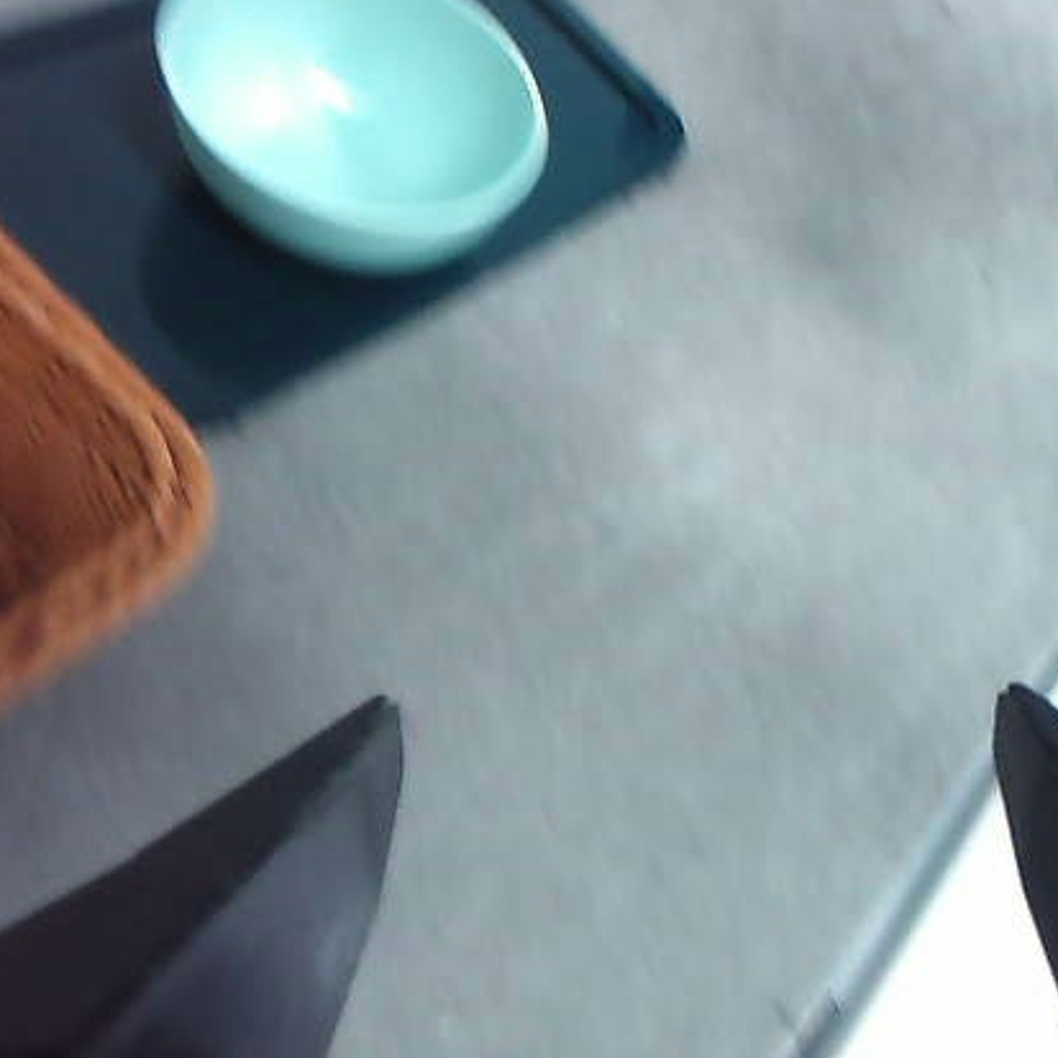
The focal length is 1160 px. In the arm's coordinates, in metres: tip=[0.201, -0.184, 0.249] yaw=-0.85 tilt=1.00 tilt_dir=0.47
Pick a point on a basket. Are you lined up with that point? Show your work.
Basket: at (44, 480)
Going straight down, the gripper lands at: (397, 1034)
Offset right in the picture ≈ -0.113 m
Offset up in the picture ≈ 0.121 m
Picture right, in the arm's axes = (cos(yaw), sin(yaw)) = (cos(-0.85), sin(-0.85)) = (0.660, -0.751)
Picture up, in the arm's axes = (-sin(yaw), cos(yaw)) = (0.751, 0.660)
Move = offset right × picture right + offset up × picture up = -0.113 × (0.660, -0.751) + 0.121 × (0.751, 0.660) = (0.016, 0.165) m
New position = tip + move = (0.201, -0.184) + (0.016, 0.165) = (0.217, -0.019) m
Distance to move = √(0.016² + 0.165²) = 0.166 m
Lined up (within 0.02 m)? 0.166 ≥ 0.02, so no
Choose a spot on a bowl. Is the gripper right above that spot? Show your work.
Bowl: at (357, 108)
Going straight down, the gripper lands at: (397, 1034)
Offset right in the picture ≈ -0.061 m
Offset up in the picture ≈ 0.306 m
Picture right, in the arm's axes = (cos(yaw), sin(yaw)) = (cos(-0.85), sin(-0.85)) = (0.660, -0.751)
Picture up, in the arm's axes = (-sin(yaw), cos(yaw)) = (0.751, 0.660)
Move = offset right × picture right + offset up × picture up = -0.061 × (0.660, -0.751) + 0.306 × (0.751, 0.660) = (0.190, 0.248) m
New position = tip + move = (0.201, -0.184) + (0.190, 0.248) = (0.391, 0.064) m
Distance to move = √(0.190² + 0.248²) = 0.312 m
Lined up (within 0.02 m)? 0.312 ≥ 0.02, so no
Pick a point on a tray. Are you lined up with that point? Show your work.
Tray: at (49, 121)
Going straight down, the gripper lands at: (397, 1034)
Offset right in the picture ≈ -0.154 m
Offset up in the picture ≈ 0.264 m
Picture right, in the arm's axes = (cos(yaw), sin(yaw)) = (cos(-0.85), sin(-0.85)) = (0.660, -0.751)
Picture up, in the arm's axes = (-sin(yaw), cos(yaw)) = (0.751, 0.660)
Move = offset right × picture right + offset up × picture up = -0.154 × (0.660, -0.751) + 0.264 × (0.751, 0.660) = (0.097, 0.290) m
New position = tip + move = (0.201, -0.184) + (0.097, 0.290) = (0.298, 0.106) m
Distance to move = √(0.097² + 0.290²) = 0.306 m
Lined up (within 0.02 m)? 0.306 ≥ 0.02, so no
